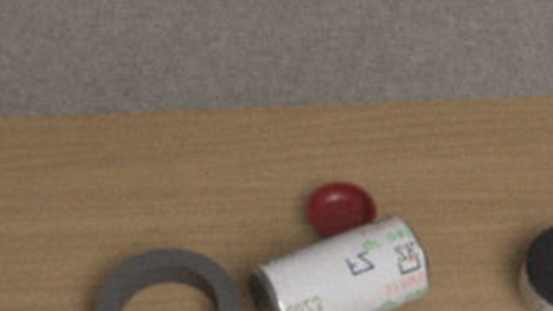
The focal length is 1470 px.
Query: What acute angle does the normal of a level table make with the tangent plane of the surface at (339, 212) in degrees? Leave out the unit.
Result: 90
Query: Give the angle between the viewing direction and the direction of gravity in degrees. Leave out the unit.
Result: 39
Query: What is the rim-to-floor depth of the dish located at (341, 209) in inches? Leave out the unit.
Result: 0.4
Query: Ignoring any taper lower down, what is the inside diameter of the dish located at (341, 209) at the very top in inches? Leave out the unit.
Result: 1.9
